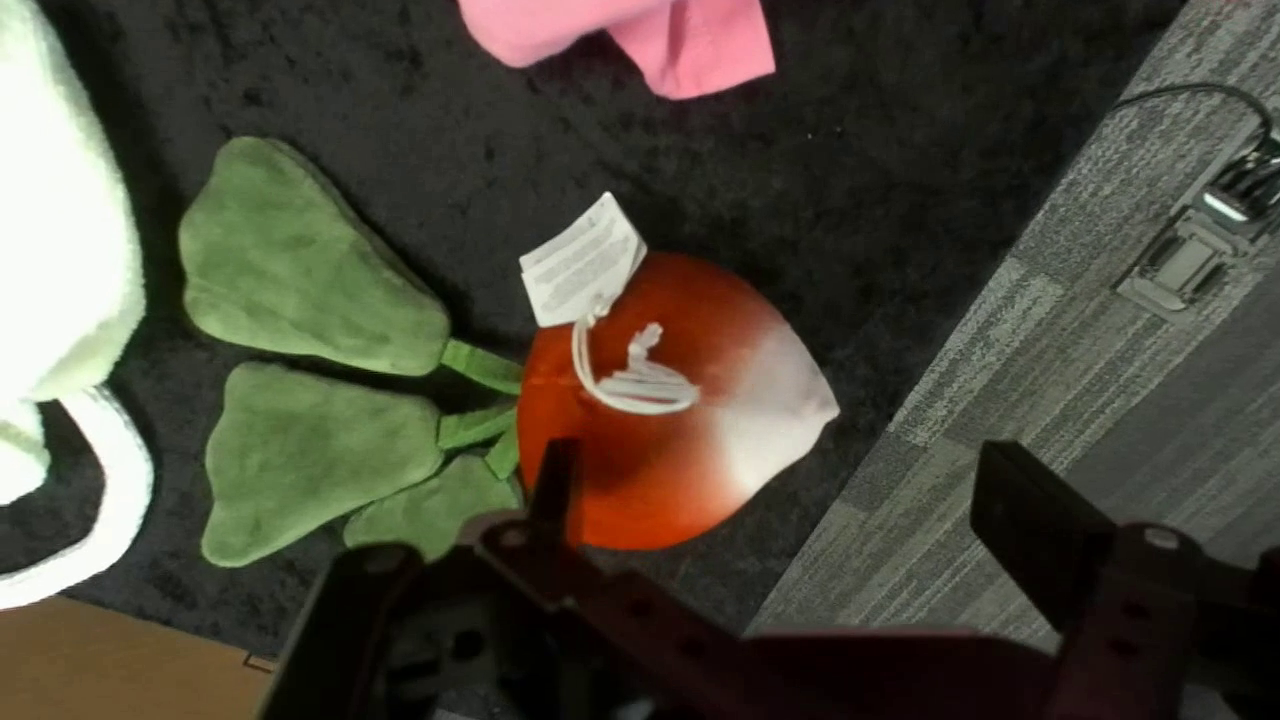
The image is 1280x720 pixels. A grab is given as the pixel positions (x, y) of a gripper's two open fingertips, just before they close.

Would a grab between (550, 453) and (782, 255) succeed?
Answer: Yes

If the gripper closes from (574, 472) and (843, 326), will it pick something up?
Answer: Yes

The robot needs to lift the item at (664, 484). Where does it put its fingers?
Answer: [[499, 352], [810, 455]]

